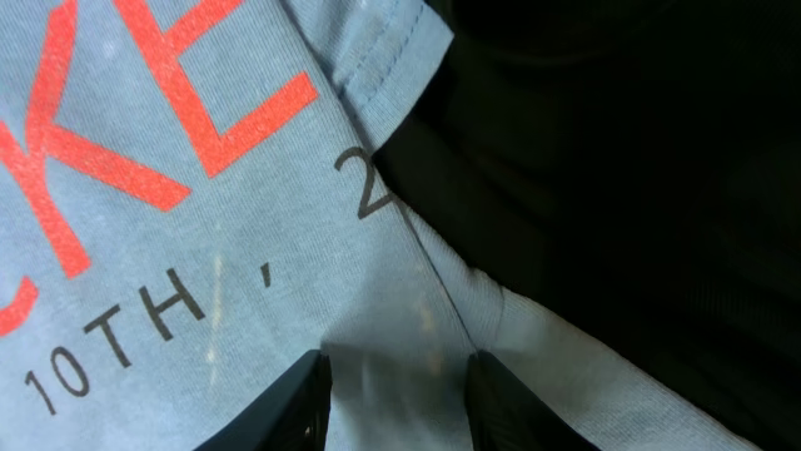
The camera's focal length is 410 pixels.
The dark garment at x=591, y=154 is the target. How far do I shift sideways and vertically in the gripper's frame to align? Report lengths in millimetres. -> 44 mm to the right / 48 mm up.
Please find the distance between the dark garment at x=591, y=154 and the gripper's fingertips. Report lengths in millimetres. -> About 67 mm.
